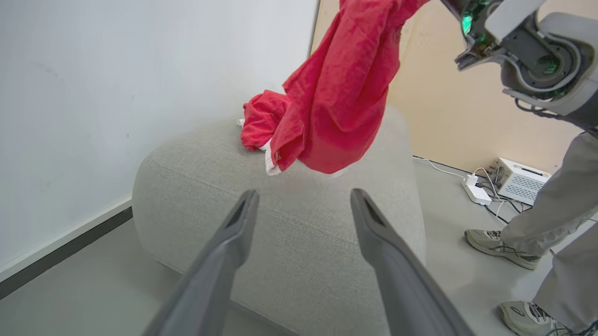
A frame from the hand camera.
The white box near (518, 180) has a depth from the camera of 112.7 centimeters.
The picture puts the grey seat near (281, 224) at a depth of 35.1 centimeters.
Relative to the camera, the spot at (66, 172) sits at a depth of 48.5 centimeters.
Seen from the camera, the spot at (210, 269) lies at a depth of 6.8 centimeters.
